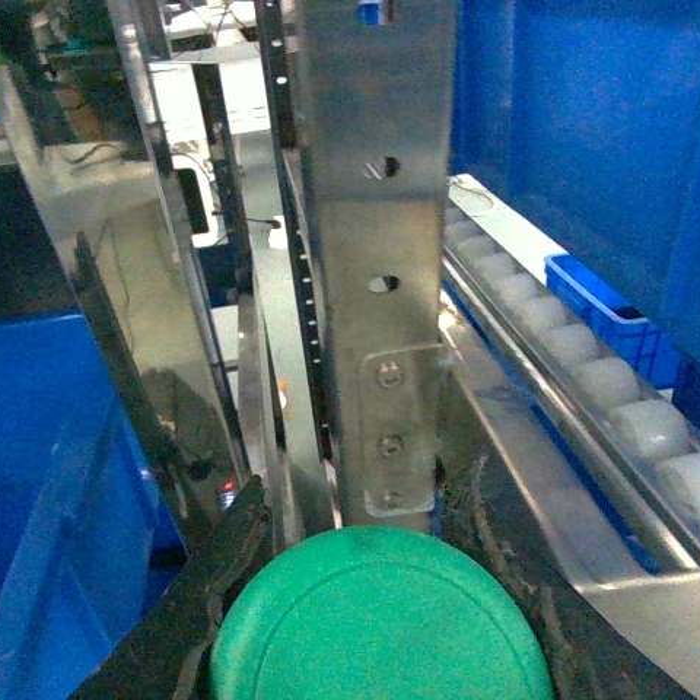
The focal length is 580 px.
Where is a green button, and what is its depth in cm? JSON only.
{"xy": [381, 620], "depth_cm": 6.9}
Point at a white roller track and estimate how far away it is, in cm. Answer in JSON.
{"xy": [616, 395], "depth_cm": 31.3}
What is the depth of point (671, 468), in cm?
25.4
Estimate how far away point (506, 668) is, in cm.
6.4
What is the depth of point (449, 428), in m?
0.268
